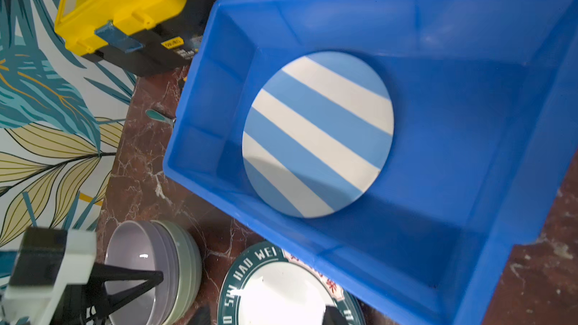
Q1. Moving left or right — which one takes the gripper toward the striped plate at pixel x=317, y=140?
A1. right

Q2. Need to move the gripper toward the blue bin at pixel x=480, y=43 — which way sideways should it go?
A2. right

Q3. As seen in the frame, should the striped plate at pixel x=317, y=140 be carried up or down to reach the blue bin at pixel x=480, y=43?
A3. up

